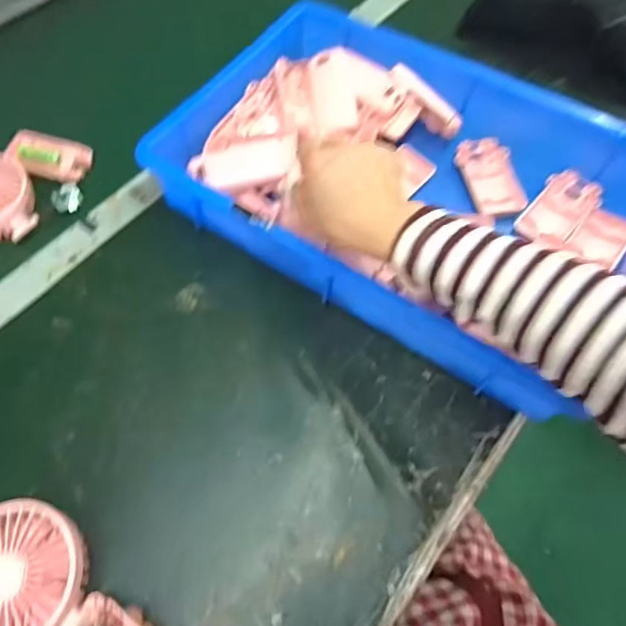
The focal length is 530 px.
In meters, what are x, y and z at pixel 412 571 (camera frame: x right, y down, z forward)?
(0.070, 0.187, 0.396)

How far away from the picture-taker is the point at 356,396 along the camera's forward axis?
0.452 metres

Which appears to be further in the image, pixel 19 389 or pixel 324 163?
pixel 19 389

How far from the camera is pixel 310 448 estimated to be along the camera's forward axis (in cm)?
42.6

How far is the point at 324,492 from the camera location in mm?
412

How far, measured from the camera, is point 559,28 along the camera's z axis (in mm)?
667

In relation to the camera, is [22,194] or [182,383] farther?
[22,194]

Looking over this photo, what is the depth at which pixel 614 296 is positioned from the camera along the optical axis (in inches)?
12.31

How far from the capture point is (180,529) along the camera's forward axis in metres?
0.390

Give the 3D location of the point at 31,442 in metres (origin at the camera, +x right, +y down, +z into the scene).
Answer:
(-0.233, 0.106, 0.413)

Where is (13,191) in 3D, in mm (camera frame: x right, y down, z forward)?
(-307, -123, 503)

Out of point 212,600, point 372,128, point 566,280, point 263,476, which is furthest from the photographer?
point 372,128

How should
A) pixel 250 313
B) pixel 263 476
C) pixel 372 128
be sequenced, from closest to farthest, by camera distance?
pixel 263 476 → pixel 250 313 → pixel 372 128

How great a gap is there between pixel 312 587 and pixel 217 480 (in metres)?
0.102

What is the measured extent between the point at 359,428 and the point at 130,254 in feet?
0.893

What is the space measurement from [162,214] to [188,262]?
69 mm

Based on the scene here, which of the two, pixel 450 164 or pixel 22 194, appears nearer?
pixel 22 194

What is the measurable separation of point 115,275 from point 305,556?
0.298m

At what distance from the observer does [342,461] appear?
16.74 inches

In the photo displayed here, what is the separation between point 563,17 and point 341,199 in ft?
1.609

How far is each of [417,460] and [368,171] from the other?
22.8cm

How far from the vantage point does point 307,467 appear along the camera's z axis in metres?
0.418

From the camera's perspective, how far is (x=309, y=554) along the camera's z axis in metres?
0.392
